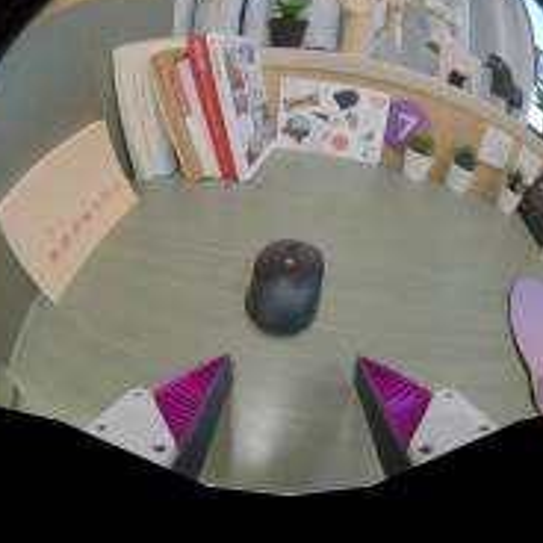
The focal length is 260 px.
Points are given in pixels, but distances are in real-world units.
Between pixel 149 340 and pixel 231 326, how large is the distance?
0.269 feet

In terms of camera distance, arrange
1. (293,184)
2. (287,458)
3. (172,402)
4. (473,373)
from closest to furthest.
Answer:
(172,402) → (287,458) → (473,373) → (293,184)

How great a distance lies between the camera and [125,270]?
0.901 ft

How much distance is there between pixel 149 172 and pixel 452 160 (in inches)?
23.27

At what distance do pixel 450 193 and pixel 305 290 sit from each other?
40.8 cm

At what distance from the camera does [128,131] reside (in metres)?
0.336

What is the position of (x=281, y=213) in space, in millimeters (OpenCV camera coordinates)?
(13, -77, 338)

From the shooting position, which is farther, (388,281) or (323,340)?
(388,281)

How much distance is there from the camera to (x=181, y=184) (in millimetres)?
396

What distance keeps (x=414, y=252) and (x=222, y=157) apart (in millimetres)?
308

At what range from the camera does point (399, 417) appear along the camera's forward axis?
0.085m

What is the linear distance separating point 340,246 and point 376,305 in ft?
0.289

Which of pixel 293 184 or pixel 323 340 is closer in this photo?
pixel 323 340

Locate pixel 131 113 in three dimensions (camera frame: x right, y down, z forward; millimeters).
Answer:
(-236, -253, 314)

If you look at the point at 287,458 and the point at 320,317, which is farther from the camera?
the point at 320,317

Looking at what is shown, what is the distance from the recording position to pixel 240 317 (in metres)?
0.238

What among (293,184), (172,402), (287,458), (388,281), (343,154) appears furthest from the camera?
(343,154)

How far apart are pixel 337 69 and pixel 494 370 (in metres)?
0.526

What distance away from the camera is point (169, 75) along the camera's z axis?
26.8 centimetres

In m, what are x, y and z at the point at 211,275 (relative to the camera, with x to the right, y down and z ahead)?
(-0.064, 0.005, 0.270)

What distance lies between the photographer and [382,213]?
345 mm

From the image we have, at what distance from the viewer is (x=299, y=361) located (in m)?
0.209

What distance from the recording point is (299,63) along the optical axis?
1.186 ft
